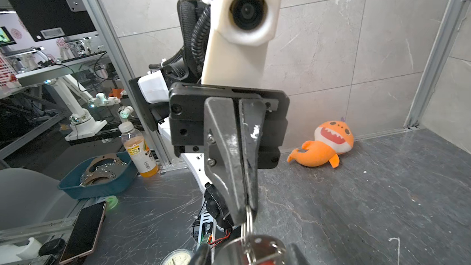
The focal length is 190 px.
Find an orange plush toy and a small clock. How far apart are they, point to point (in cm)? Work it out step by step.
Orange plush toy: at (333, 143), depth ≈ 61.9 cm
Small clock: at (174, 264), depth ≈ 40.5 cm
Difference in the image plane ≈ 49.4 cm
Depth difference = 61.9 - 40.5 = 21.4 cm
Distance = √(difference in the image plane² + depth difference²) = √(49.4² + 21.4²) = 53.8 cm
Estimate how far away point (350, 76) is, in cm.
67.7
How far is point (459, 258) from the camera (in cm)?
38.5
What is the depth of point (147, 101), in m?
0.421
